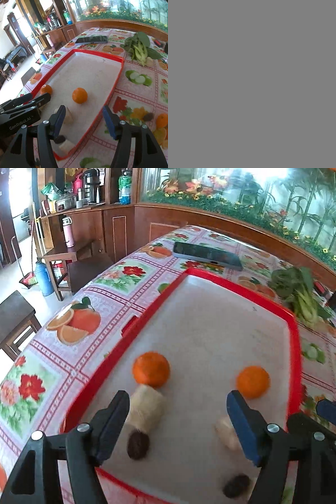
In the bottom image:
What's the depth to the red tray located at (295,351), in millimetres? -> Depth: 196 millimetres.
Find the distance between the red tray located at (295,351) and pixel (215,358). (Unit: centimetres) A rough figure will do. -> ~12 centimetres
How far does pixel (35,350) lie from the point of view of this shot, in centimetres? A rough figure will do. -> I'd say 17 centimetres.
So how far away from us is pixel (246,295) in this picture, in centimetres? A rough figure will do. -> The depth is 26 centimetres.
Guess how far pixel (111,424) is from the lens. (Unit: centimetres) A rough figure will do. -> Looks like 8 centimetres.
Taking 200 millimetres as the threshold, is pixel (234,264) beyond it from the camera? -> Yes.
